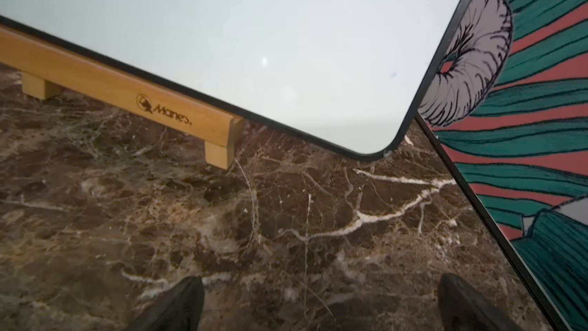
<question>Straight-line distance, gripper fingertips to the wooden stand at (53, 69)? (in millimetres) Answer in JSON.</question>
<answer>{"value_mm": 211}</answer>
